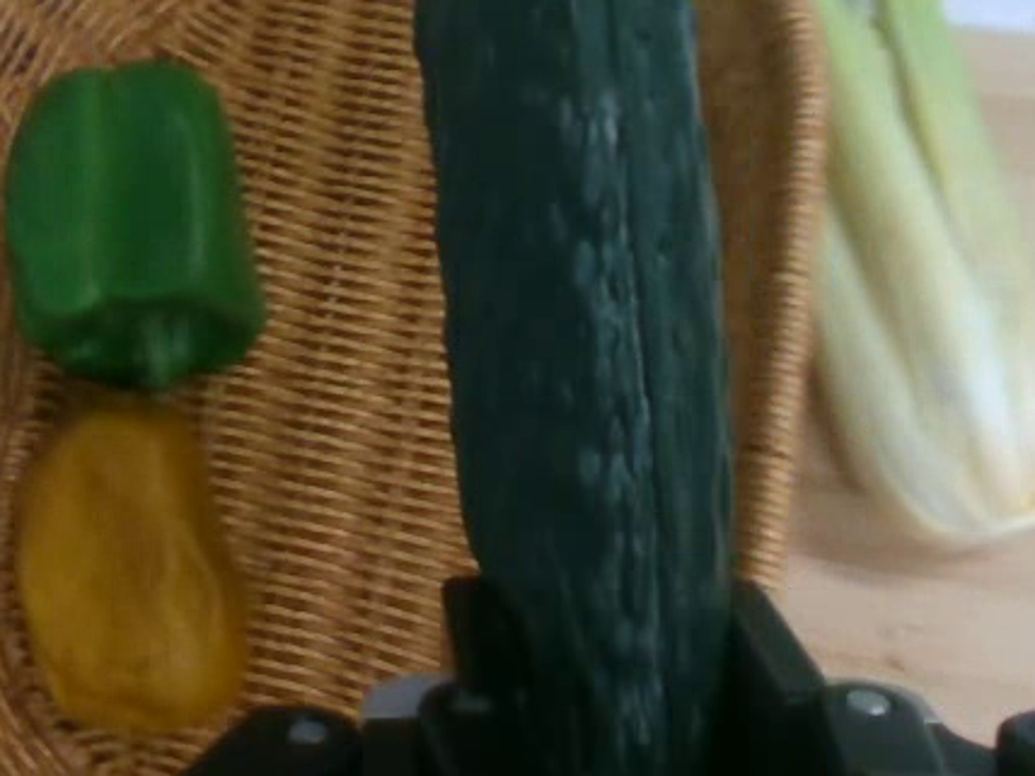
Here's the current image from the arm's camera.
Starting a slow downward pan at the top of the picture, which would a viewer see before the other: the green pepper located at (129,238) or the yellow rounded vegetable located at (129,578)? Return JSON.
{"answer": "the green pepper"}

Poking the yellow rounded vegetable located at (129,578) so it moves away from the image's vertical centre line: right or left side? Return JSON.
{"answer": "right"}

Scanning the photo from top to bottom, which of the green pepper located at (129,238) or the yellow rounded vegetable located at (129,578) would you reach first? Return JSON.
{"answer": "the green pepper"}

